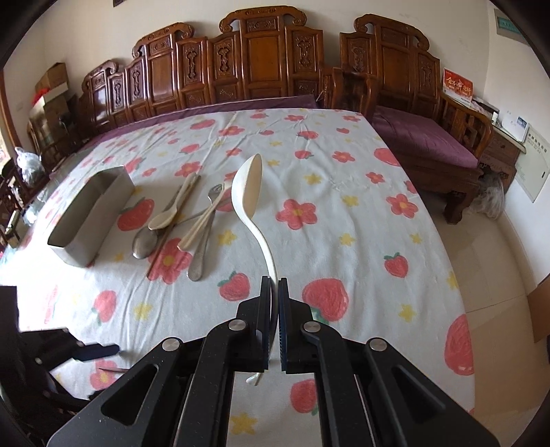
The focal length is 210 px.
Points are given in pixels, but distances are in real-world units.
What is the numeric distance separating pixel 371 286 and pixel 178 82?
1525 millimetres

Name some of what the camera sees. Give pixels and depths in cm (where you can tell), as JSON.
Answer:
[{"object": "tiled floor", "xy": [509, 262]}, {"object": "chopstick", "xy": [168, 232], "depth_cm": 27.8}, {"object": "white ladle-shaped spoon", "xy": [248, 191], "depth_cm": 14.9}, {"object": "metal bin", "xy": [90, 213]}]

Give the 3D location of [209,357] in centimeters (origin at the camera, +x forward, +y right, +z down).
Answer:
(6.1, -2.2, 4.3)

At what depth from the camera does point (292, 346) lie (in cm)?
7.2

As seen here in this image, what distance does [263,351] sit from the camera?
7.1 centimetres

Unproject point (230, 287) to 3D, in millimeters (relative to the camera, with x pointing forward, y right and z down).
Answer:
(221, -47, 61)

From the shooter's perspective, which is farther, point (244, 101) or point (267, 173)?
point (244, 101)

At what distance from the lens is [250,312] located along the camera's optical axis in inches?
3.62

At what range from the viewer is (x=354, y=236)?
0.26 m

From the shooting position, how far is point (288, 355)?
6.8 centimetres

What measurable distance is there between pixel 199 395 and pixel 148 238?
27.3 cm

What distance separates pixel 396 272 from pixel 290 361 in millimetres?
206

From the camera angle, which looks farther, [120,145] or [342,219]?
[120,145]

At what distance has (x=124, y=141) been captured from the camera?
1.928ft

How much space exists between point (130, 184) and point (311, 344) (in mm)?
430

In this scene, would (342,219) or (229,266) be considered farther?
(342,219)

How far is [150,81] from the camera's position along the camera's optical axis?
1019 millimetres

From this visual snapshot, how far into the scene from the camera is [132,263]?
9.71 inches
